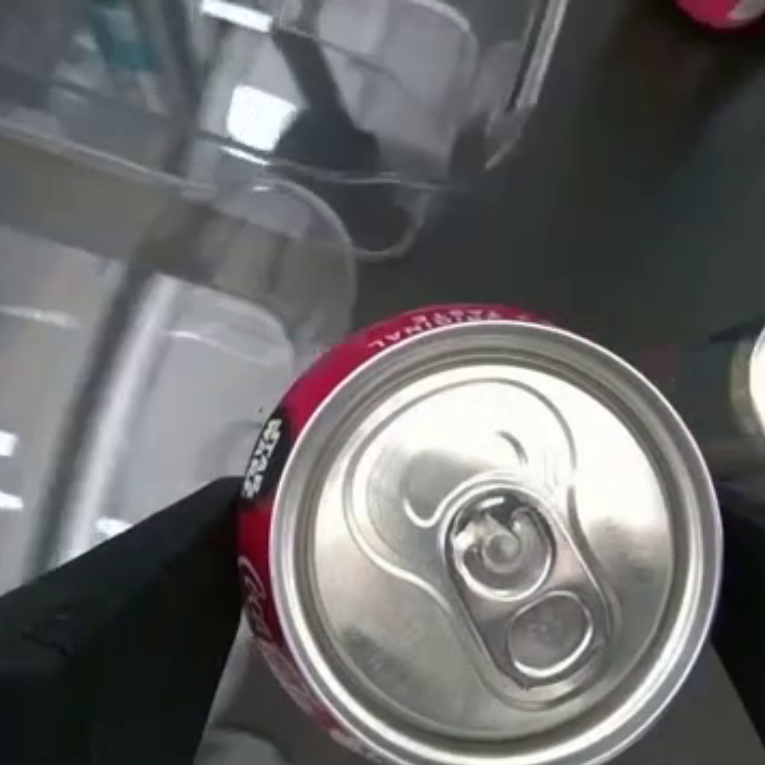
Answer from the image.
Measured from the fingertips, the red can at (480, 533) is 2.7 centimetres away.
